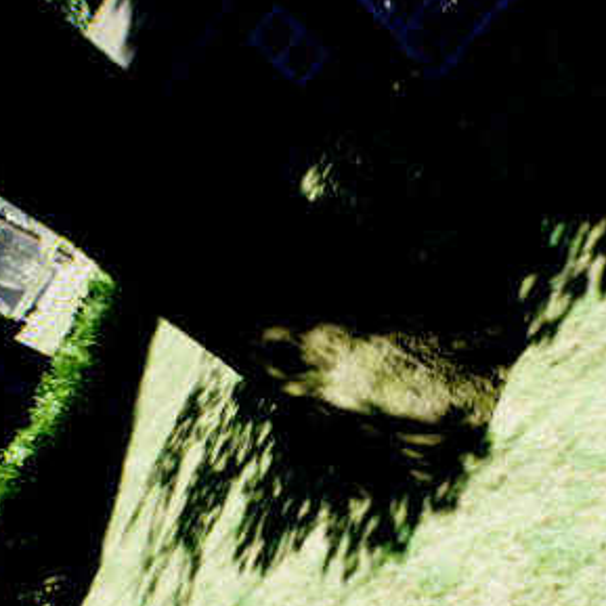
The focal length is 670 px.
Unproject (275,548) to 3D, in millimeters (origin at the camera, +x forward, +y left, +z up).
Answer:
(8139, 334, -3082)

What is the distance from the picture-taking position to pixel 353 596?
6.33 metres

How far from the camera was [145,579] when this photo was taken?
10962 mm

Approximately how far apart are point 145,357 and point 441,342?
15.8m

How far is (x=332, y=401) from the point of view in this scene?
6.02 metres

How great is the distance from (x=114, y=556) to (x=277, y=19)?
68.5 feet

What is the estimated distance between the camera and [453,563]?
18.0ft

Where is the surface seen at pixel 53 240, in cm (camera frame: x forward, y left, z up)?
(1950, 640, 144)

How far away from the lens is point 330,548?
7169 millimetres

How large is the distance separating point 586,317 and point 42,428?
45.4 ft

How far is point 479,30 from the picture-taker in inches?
496

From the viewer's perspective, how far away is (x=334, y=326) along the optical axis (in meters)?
5.79

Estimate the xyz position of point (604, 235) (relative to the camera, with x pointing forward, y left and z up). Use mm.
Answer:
(6491, -3011, 655)

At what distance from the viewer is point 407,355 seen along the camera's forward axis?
6005 millimetres

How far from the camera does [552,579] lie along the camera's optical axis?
4535 mm

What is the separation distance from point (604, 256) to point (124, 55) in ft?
54.1
